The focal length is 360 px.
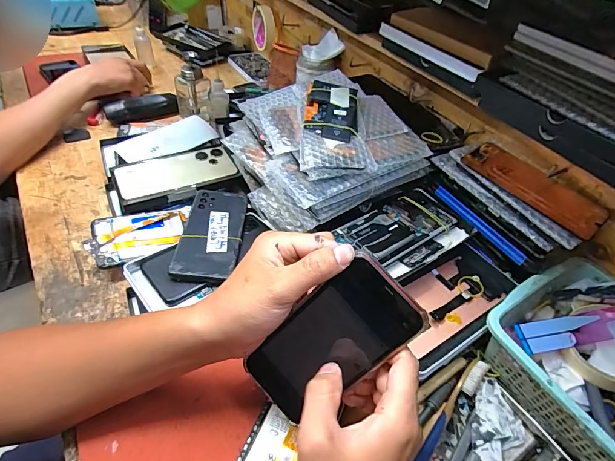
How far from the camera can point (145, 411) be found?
33.7 cm

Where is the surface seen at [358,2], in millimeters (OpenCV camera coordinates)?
(82, -365, 574)

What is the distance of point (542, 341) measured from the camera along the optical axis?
367 millimetres

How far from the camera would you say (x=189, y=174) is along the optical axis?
54.6cm

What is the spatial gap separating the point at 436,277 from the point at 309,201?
0.182m

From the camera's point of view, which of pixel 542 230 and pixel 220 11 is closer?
pixel 542 230

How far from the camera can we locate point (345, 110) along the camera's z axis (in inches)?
17.28

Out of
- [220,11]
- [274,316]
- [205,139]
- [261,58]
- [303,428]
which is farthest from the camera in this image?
[220,11]

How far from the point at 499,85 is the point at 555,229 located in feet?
0.538

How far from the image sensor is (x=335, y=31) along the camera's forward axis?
676 mm

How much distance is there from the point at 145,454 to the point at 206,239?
0.746 feet

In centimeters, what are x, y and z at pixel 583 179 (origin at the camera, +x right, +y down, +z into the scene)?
(32.1, -5.9, 41.8)

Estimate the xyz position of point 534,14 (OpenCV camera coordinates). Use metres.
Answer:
(0.271, -0.257, 0.428)

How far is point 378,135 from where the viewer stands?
454 millimetres

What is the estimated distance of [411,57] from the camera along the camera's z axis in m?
0.483

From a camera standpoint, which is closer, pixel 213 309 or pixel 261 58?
pixel 213 309

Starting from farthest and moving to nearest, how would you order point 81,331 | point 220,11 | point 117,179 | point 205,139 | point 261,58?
point 220,11 > point 261,58 > point 205,139 > point 117,179 > point 81,331

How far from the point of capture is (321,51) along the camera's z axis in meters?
0.696

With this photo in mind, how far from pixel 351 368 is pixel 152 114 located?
0.620m

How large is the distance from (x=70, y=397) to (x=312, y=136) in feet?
1.102

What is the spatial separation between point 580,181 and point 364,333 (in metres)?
0.339

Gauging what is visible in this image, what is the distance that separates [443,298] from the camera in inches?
16.03

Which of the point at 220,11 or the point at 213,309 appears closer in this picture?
the point at 213,309
